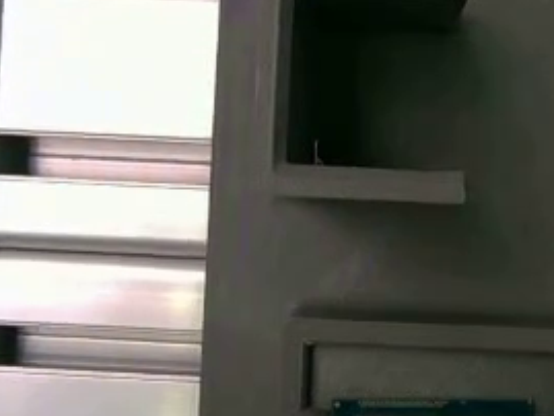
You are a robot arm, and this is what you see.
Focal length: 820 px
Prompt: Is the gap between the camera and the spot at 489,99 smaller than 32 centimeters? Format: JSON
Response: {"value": true}

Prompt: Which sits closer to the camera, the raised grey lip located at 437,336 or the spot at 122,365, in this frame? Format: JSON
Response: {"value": "raised grey lip located at 437,336"}

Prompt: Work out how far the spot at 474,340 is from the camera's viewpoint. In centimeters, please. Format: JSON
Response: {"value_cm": 15.3}

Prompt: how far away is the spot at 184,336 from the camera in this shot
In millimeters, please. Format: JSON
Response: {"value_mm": 179}

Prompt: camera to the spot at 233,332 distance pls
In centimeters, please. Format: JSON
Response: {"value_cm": 16.9}

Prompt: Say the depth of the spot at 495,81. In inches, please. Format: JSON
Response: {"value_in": 6.3}

